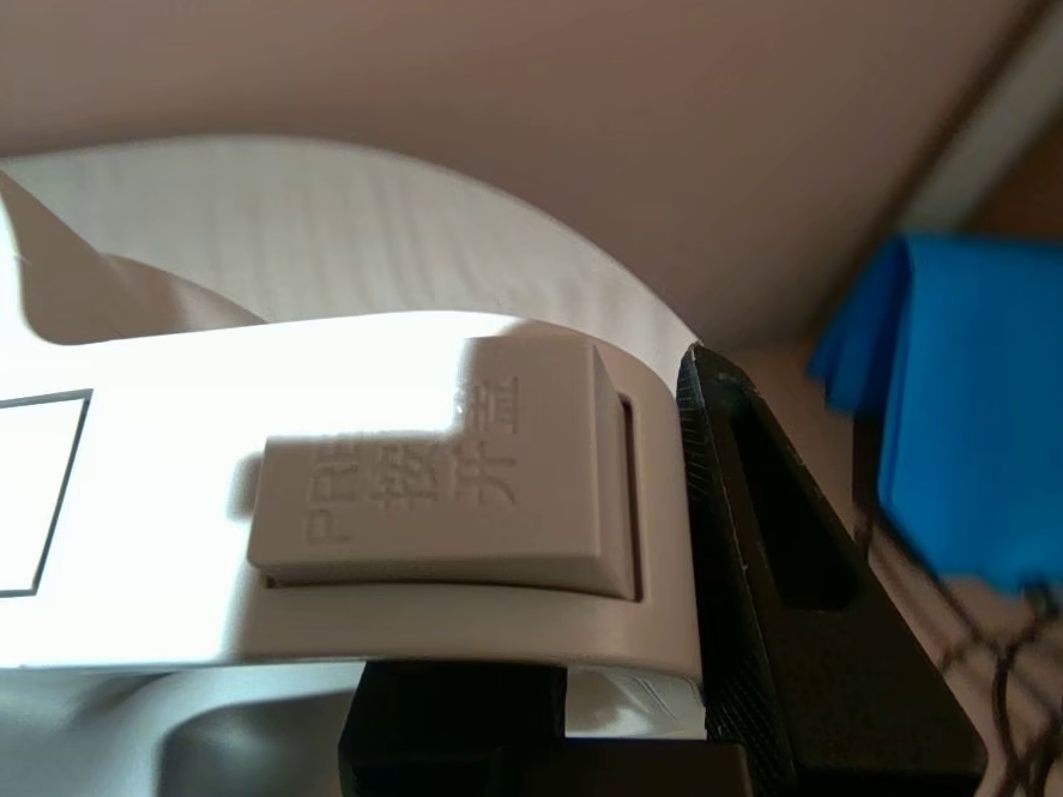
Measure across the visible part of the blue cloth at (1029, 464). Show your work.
Real span ≈ 25.2 cm
Edges: (1018, 586), (1051, 246)
Apparent span = √((1051 - 1018)² + (586 - 246)²) = 342 px
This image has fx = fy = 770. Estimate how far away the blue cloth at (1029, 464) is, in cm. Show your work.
Depth = focal length · real span / apparent span = 770 · 25.2 / 342 = 56.7 cm
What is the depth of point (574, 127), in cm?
50.9
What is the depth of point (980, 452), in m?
0.546
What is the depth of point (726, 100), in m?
0.508
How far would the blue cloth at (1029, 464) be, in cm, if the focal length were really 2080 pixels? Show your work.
Depth = focal length · real span / apparent span = 2080 · 25.2 / 342 = 153.3 cm
